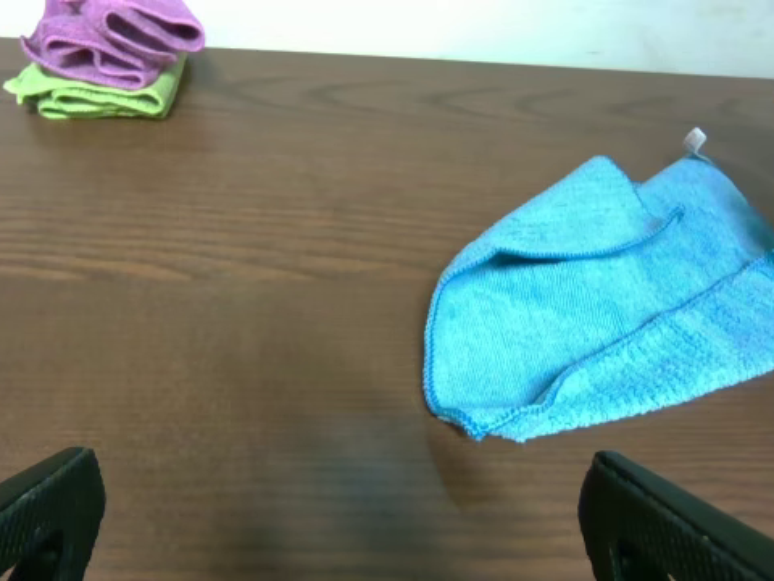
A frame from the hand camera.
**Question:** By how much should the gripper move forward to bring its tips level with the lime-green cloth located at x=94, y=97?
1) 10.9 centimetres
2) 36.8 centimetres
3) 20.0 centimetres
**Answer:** 2)

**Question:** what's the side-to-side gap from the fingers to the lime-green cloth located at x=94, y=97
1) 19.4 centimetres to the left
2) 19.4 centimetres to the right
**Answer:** 1)

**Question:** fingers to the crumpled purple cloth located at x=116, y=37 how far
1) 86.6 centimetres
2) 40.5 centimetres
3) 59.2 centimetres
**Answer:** 2)

